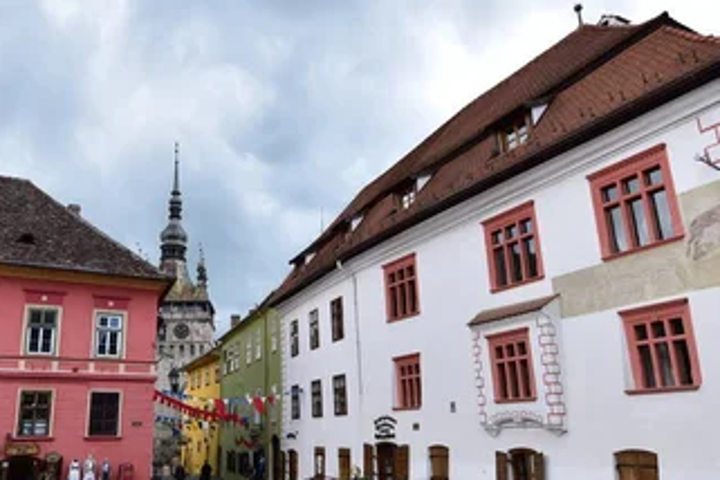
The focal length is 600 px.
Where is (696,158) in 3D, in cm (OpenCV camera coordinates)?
(656, -157, 1357)

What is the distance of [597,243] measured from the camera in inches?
593

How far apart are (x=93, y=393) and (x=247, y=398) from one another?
37.2 ft

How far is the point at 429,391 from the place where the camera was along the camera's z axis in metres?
18.6

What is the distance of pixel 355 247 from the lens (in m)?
22.5

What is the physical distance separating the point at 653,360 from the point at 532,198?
5.05 m

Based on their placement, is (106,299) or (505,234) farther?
(106,299)

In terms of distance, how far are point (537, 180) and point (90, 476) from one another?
61.2 feet

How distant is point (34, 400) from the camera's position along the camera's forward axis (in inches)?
851

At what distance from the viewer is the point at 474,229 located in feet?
60.3

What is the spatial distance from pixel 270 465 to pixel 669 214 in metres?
24.2

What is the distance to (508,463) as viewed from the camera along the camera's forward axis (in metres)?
15.8

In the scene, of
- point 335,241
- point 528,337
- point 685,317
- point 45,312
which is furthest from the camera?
point 335,241

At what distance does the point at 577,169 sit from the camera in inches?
623

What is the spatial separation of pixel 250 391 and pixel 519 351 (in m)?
23.1

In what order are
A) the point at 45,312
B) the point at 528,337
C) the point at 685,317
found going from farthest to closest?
the point at 45,312, the point at 528,337, the point at 685,317

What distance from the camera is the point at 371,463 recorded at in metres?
20.8

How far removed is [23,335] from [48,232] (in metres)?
5.24

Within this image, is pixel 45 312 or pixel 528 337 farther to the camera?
pixel 45 312

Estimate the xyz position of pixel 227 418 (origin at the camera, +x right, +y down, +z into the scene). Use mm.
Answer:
(-6922, 9301, 29821)

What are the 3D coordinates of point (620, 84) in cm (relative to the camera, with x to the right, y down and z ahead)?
(598, -363, 1589)

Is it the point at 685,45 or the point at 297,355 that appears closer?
the point at 685,45

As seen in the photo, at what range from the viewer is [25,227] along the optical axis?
24.7 metres
